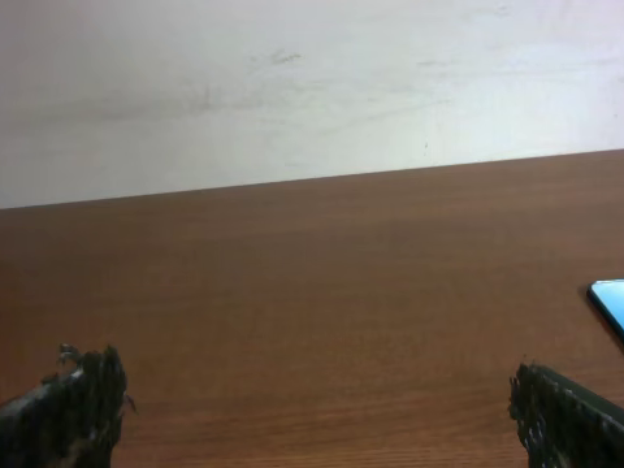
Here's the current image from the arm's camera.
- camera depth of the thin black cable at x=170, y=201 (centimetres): Not in this picture.
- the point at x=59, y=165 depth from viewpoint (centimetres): 63
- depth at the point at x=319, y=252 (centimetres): 46
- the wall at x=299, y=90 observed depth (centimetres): 57
